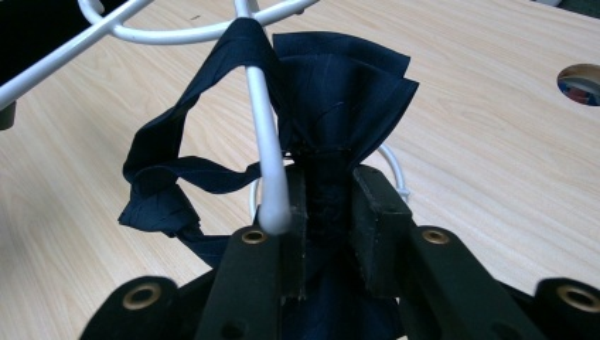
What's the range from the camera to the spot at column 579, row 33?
Approximately 303 mm
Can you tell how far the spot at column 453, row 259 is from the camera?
Approximately 63 mm
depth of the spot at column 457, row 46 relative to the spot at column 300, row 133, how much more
Approximately 225 mm
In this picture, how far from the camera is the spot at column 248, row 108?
Approximately 338 mm
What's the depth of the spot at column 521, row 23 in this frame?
Approximately 322 mm
